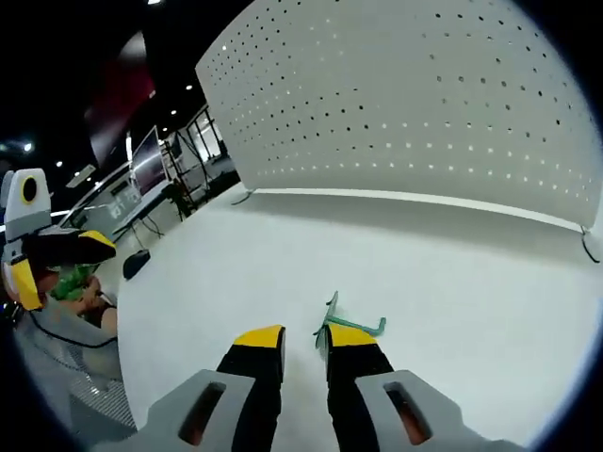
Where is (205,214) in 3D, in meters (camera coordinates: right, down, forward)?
(-0.263, -0.049, 0.483)

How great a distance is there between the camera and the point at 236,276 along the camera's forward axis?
0.727 feet

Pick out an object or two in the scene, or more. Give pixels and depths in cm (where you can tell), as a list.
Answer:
- hook (350, 322)
- pegboard (425, 104): 15.0 cm

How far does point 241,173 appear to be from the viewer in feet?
1.481

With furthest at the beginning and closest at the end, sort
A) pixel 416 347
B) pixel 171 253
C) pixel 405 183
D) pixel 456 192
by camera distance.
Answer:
1. pixel 171 253
2. pixel 405 183
3. pixel 456 192
4. pixel 416 347

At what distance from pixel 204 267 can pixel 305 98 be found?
28.1 centimetres

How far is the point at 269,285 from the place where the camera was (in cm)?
19.3

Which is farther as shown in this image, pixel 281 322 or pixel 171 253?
pixel 171 253

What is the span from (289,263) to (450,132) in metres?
0.231

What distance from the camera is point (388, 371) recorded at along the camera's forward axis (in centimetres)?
5.5

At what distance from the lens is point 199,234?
37.9 cm

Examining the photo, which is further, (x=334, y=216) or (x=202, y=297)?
(x=334, y=216)

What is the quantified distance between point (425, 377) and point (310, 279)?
5.19 inches

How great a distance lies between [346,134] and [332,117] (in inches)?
1.19

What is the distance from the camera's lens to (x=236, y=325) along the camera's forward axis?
16.0cm

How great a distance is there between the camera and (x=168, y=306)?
0.209 m

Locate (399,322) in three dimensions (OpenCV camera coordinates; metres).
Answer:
(0.066, 0.063, 0.118)

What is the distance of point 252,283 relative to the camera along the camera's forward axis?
0.662ft
